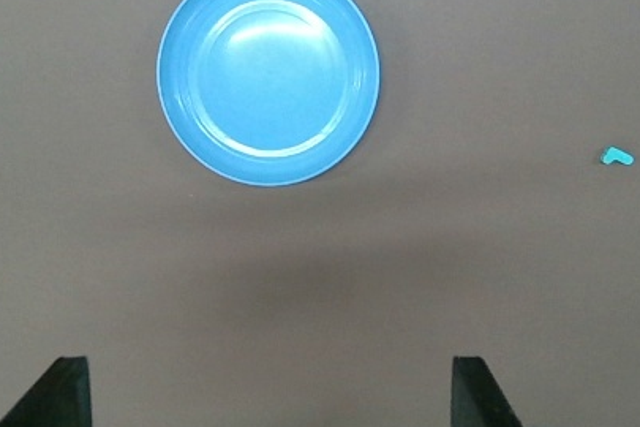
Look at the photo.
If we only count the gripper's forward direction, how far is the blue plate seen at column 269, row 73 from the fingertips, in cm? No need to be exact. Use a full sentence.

Ignoring sideways offset, the blue plate seen at column 269, row 73 is ahead of the fingertips along the approach axis by 40 centimeters.

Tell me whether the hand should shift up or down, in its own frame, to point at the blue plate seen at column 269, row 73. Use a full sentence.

For pointing at the blue plate seen at column 269, row 73, the required vertical shift in the tool frame is up.

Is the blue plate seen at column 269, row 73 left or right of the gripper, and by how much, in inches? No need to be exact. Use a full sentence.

The sideways correction needed to align the end effector with the blue plate seen at column 269, row 73 is 1 inch left.

